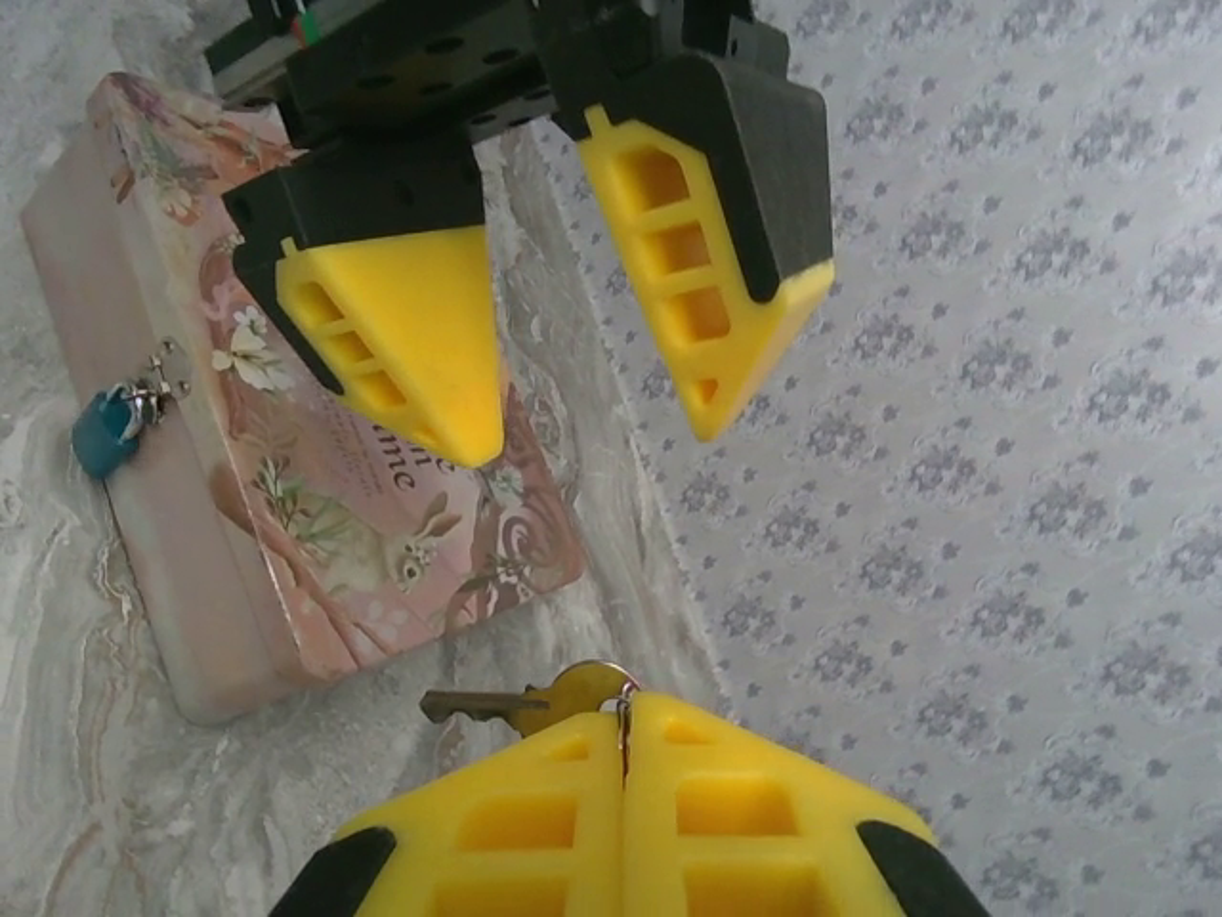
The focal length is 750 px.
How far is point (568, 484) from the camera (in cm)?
57.0
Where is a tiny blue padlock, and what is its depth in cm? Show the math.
Location: (107, 430)
Edge pixels: (110, 388), (150, 427)
Apparent size = √((150 − 110)² + (427 − 388)²) = 56 px
Physical size ≈ 2.0 cm
Depth = focal length × physical size / apparent size = 750 × 2.0 / 56 = 26.8 cm
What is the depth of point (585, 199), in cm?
77.6
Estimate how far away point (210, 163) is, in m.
0.299
